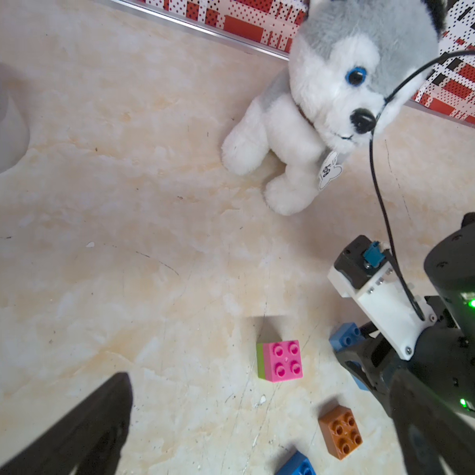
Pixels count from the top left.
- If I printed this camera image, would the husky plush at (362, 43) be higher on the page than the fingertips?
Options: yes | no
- yes
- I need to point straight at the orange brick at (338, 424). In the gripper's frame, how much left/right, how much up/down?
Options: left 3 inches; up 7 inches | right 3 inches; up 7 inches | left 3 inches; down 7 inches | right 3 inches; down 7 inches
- right 3 inches; down 7 inches
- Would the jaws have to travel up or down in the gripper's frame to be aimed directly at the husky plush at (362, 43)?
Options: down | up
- up
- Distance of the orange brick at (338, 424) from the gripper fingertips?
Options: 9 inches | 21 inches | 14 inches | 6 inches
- 9 inches
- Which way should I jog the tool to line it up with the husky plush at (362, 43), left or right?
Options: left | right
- right
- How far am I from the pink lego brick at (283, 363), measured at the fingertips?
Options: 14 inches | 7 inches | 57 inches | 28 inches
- 7 inches
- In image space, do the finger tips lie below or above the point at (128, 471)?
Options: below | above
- above
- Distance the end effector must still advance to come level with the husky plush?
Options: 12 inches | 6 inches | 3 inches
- 6 inches
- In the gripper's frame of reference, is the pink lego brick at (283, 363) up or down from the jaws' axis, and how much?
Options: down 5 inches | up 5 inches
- down 5 inches
